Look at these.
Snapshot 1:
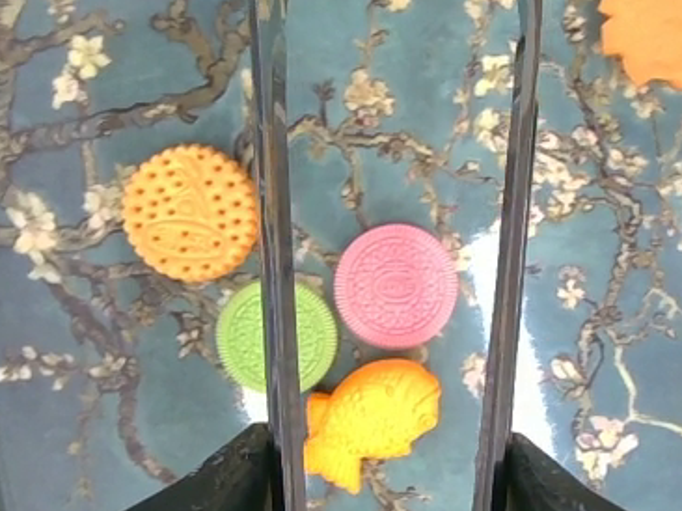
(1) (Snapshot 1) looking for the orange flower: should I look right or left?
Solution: right
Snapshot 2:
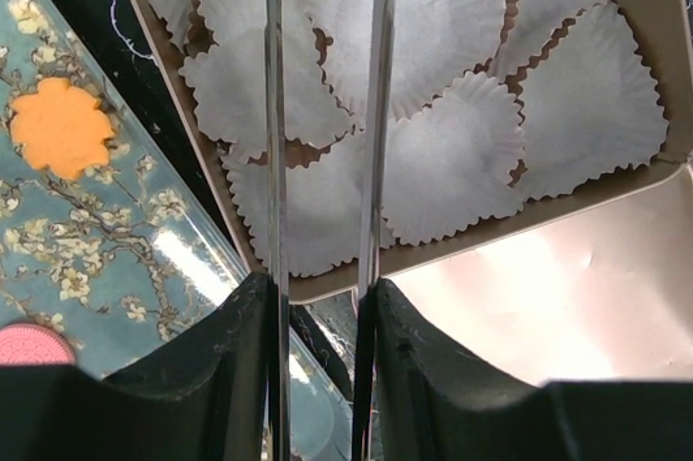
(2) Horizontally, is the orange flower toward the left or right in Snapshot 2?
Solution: left
